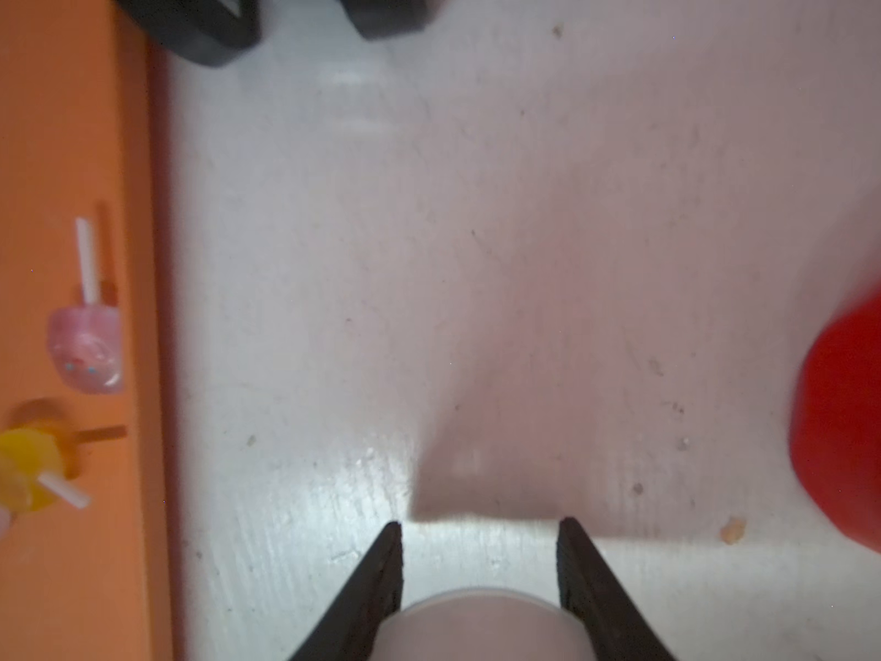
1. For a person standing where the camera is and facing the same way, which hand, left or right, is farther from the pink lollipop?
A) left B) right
B
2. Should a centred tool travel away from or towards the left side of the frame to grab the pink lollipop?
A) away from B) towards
B
